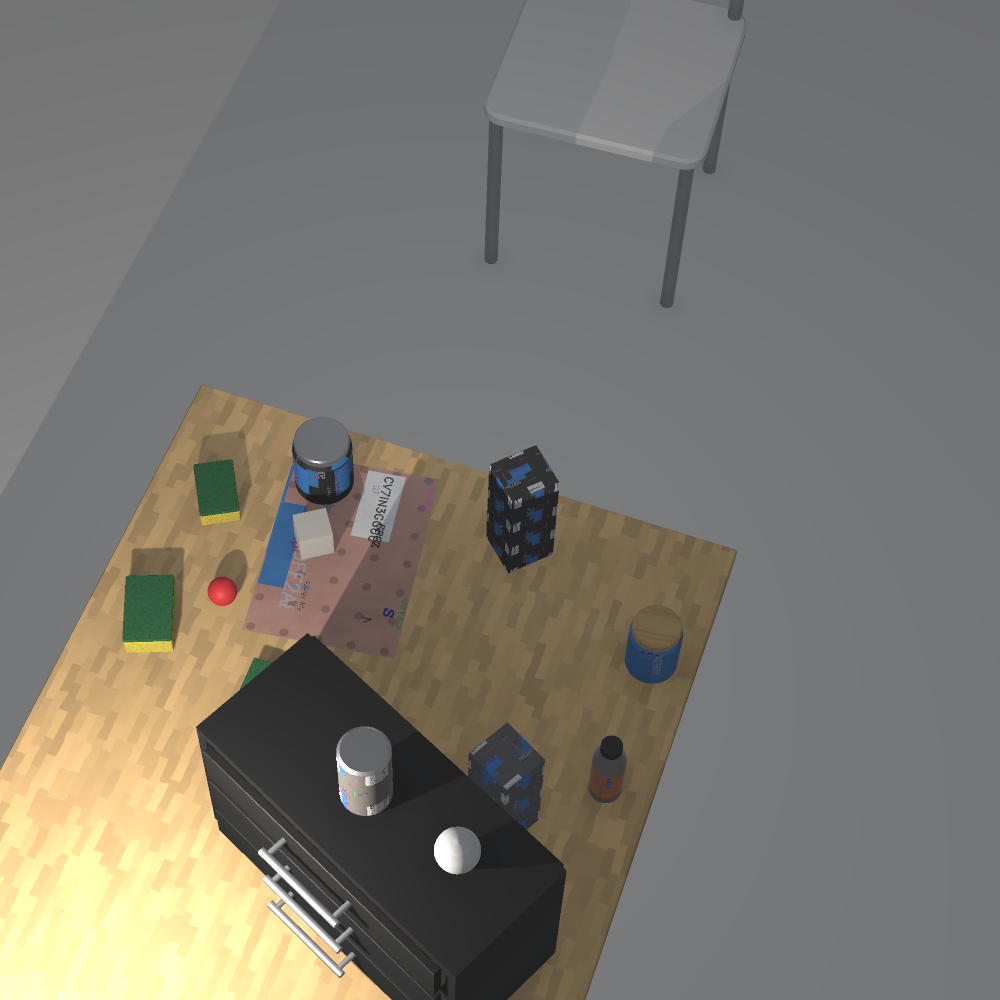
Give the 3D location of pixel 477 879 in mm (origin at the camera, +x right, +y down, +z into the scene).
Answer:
(-27, 460, 2607)

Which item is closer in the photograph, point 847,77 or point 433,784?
point 433,784

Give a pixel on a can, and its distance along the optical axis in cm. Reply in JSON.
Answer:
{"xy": [365, 770], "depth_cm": 254.7}

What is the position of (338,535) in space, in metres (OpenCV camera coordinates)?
(-0.239, 0.053, 3.189)

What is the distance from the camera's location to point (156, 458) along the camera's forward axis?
4224mm

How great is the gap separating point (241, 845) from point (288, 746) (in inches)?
9.84

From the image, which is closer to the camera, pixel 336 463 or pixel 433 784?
pixel 433 784

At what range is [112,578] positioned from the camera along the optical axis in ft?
10.301

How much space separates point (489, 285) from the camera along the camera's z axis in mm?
4475

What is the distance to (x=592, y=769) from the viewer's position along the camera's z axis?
2918mm

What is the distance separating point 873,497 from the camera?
4222 mm

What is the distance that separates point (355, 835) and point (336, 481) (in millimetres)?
692

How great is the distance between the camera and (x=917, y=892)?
3.785 m

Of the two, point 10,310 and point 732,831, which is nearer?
point 732,831

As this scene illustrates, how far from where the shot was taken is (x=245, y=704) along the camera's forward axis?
8.938 feet

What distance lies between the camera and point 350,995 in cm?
281.6

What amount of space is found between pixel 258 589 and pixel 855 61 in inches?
92.19

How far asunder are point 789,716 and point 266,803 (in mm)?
1530

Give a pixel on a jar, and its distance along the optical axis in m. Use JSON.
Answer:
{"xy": [654, 644], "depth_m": 2.984}
